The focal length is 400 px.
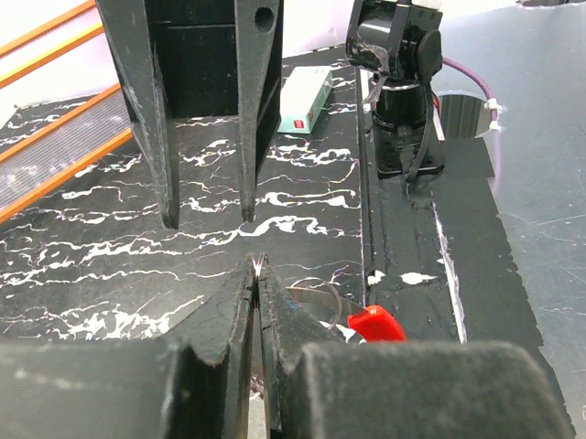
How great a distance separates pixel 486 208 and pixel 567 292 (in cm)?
10.0

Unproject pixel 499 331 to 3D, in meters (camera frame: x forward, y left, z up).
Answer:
(0.314, -0.158, -0.086)

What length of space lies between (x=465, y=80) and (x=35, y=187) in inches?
24.75

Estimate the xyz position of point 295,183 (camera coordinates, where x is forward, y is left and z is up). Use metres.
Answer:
(0.470, -0.002, 0.042)

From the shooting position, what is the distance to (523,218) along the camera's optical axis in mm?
379

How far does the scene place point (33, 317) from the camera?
41.4 cm

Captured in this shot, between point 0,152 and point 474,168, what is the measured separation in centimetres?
78.5

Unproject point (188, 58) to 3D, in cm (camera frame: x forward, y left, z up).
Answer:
(16.1, 4.4, 6.7)

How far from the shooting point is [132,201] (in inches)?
20.13

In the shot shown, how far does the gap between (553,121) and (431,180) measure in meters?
0.15

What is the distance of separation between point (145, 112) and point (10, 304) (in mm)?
417

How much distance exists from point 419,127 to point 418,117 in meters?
0.01

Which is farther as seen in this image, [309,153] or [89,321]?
[309,153]

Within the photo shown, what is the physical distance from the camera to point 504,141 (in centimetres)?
44.9

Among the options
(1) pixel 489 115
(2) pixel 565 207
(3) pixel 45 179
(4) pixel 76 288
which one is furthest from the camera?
(3) pixel 45 179

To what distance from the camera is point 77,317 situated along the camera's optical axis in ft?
1.32

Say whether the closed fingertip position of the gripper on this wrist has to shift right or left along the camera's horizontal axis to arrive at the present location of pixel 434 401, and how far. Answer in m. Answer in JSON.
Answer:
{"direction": "right", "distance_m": 0.025}

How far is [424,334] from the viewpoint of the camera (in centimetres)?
32.7

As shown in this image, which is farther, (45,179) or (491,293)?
(45,179)

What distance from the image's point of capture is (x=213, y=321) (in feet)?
0.28

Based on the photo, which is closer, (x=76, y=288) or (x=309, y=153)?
(x=76, y=288)

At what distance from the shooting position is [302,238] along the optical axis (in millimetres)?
414

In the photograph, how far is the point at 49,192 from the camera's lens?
0.56 metres

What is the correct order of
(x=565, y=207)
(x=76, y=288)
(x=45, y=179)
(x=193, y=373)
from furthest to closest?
(x=45, y=179) → (x=76, y=288) → (x=565, y=207) → (x=193, y=373)

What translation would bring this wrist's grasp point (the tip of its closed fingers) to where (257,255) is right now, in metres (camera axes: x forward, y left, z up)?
(0.262, 0.023, -0.018)

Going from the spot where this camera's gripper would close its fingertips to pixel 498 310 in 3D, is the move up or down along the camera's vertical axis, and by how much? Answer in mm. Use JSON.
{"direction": "down", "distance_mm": 53}

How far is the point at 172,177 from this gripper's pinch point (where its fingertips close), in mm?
50
